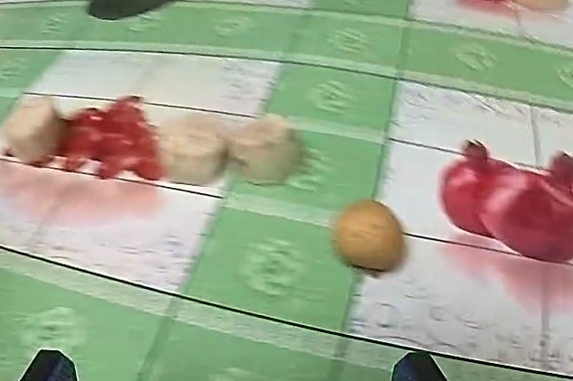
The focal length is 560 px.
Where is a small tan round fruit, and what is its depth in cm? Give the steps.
Position in the image: (369, 238)
Edge pixels: (368, 199), (368, 270)
Span in the image = 270 - 199 = 71 px
True span ≈ 2.3 cm
Distance from the camera = focal length * true span / span in the image = 560 * 2.3 / 71 = 18.1 cm
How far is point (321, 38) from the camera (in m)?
0.288
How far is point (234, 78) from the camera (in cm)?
27.1
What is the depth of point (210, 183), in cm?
22.5
